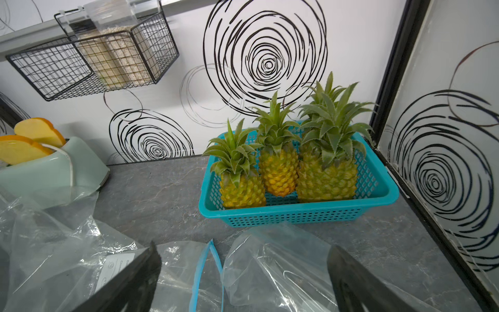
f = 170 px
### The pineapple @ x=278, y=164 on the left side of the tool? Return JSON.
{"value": false}

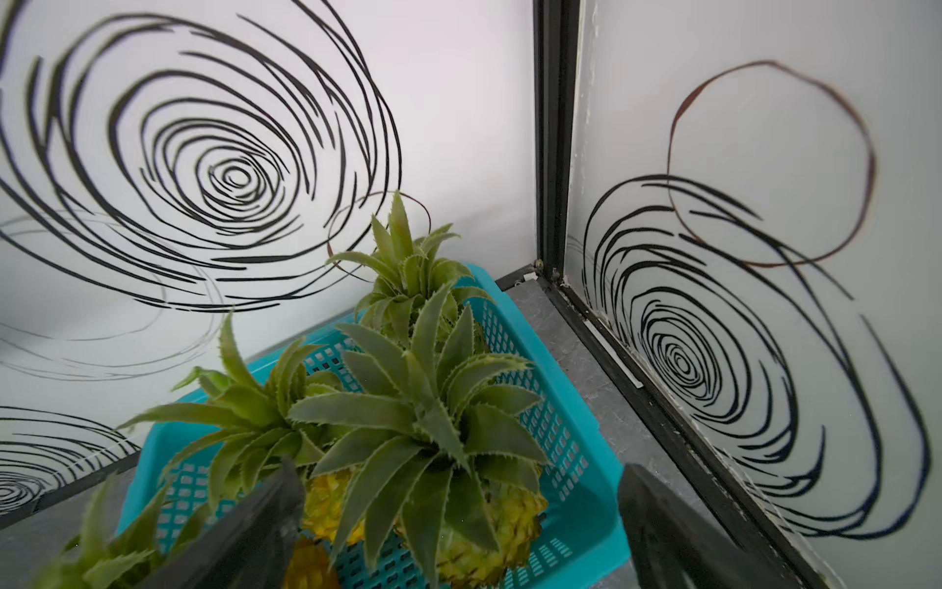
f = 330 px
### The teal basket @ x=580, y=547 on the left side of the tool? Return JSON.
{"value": false}

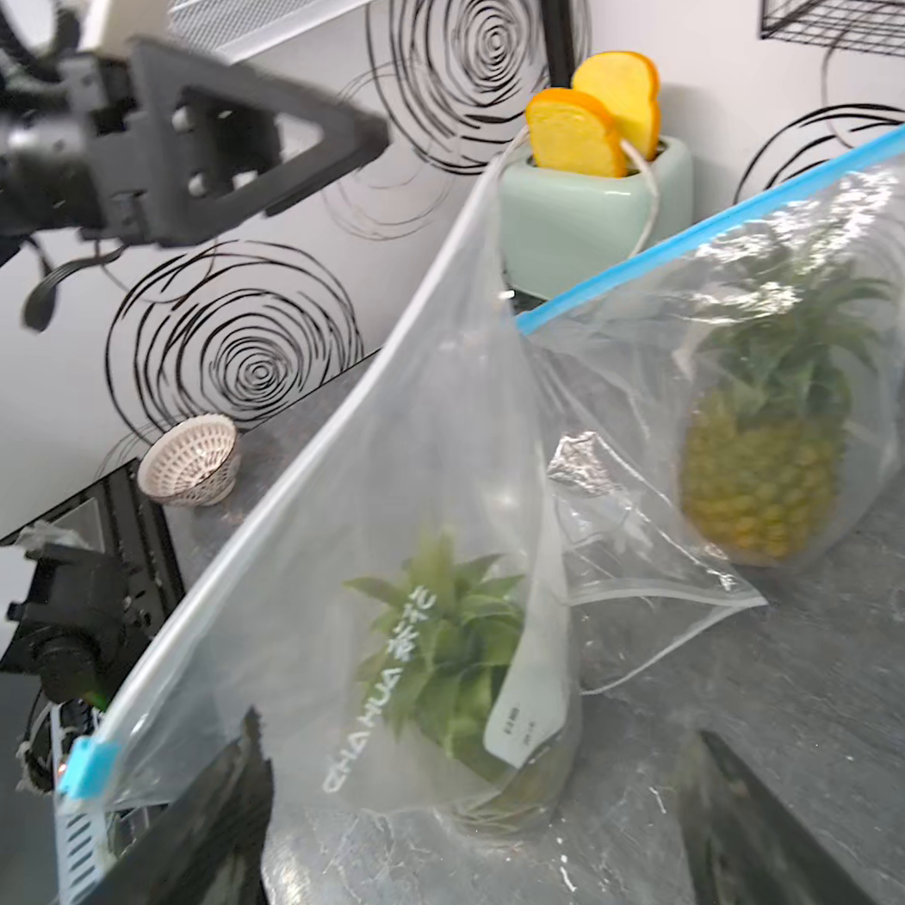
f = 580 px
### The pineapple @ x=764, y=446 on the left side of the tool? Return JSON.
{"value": false}

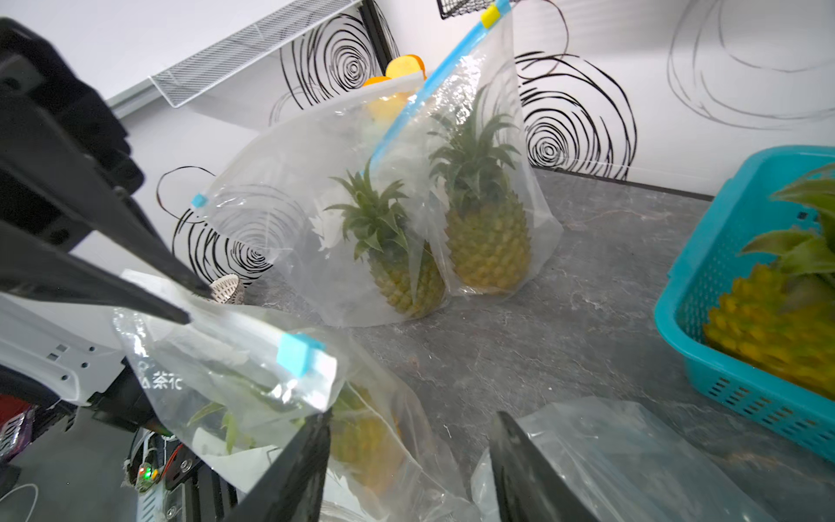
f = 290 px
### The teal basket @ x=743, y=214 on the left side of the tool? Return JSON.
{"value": false}

